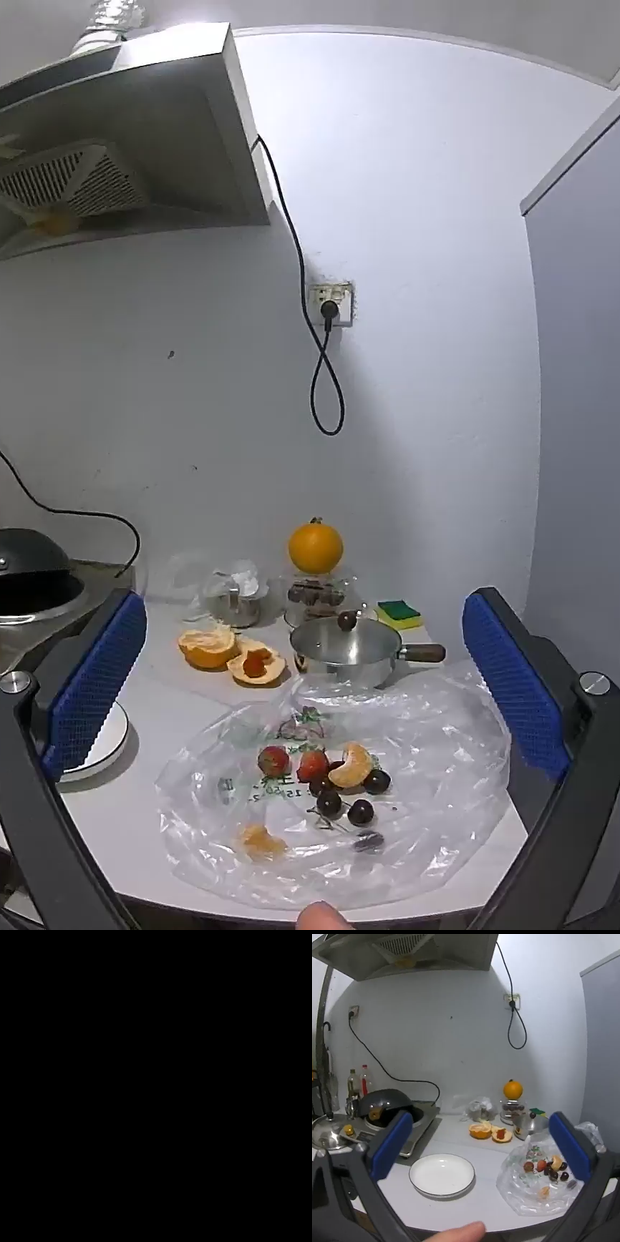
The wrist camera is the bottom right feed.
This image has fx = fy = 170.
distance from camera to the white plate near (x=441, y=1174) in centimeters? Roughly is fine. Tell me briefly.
About 40 cm from the camera.
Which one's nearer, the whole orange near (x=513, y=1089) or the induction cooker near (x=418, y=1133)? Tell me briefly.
The induction cooker is closest.
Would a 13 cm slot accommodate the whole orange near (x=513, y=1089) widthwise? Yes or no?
yes
